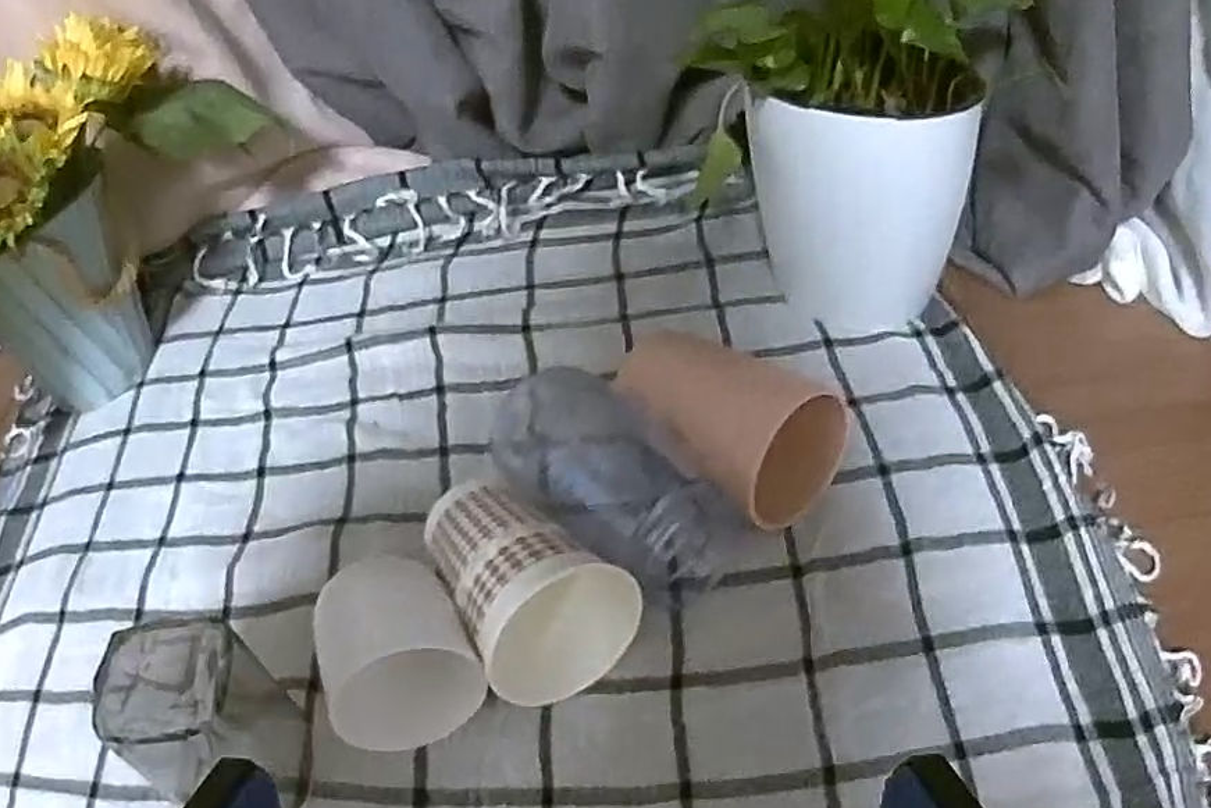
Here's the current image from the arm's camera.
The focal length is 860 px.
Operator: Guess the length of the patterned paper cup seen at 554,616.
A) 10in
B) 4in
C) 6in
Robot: B
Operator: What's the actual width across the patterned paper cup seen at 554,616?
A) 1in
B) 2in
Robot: B
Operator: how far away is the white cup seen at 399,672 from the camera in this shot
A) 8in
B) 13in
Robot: B
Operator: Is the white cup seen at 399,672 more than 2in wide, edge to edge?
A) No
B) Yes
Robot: B
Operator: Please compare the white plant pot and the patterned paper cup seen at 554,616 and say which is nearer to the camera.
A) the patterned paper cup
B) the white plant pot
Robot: A
